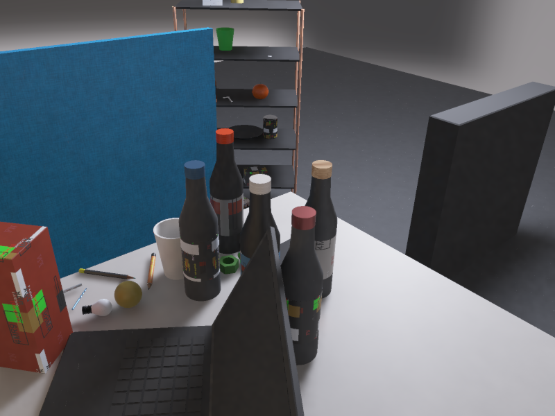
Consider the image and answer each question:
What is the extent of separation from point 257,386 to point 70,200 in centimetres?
82.1

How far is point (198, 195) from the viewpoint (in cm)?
73.9

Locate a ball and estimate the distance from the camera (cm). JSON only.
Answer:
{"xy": [127, 294], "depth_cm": 77.6}

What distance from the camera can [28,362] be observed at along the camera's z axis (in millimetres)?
674

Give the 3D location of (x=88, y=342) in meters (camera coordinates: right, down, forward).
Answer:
(-0.271, 0.192, 0.717)

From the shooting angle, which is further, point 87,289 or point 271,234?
point 87,289

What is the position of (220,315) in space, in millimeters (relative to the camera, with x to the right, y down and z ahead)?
(-83, 157, 729)

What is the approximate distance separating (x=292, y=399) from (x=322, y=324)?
1.139ft

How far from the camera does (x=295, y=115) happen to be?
2.717 metres

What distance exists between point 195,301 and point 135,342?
5.01 inches

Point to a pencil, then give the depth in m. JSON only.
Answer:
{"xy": [105, 274], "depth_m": 0.866}

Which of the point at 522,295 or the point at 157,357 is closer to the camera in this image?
the point at 157,357

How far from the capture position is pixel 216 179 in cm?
87.1

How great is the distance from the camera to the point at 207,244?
0.769m

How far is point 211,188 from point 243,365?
390mm

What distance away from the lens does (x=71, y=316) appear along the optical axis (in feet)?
2.559

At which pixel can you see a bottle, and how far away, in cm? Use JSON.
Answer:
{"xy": [227, 193], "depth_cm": 87.4}

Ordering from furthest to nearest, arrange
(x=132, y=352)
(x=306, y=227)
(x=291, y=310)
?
1. (x=132, y=352)
2. (x=291, y=310)
3. (x=306, y=227)

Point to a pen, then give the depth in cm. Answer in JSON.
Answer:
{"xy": [151, 270], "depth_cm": 87.3}

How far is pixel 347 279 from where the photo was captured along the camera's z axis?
0.875 meters

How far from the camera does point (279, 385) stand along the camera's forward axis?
465 millimetres
